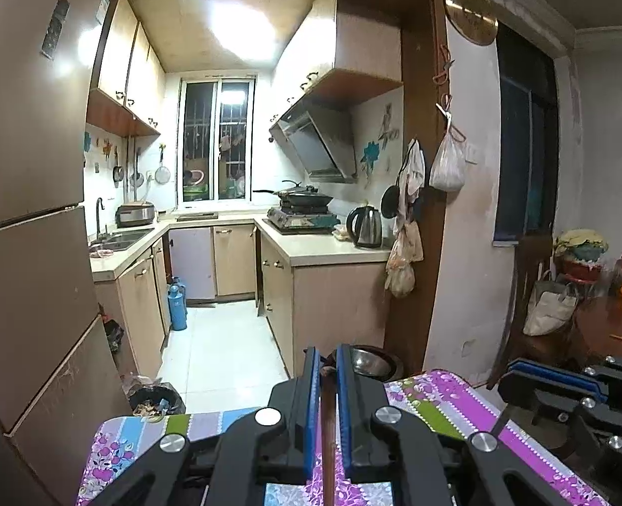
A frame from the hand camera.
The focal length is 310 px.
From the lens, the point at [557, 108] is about 144 cm away.
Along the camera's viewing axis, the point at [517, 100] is 129 cm out.
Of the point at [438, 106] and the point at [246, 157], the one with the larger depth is the point at [246, 157].
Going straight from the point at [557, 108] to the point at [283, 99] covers 205 cm.
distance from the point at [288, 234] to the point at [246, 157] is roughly 161 cm
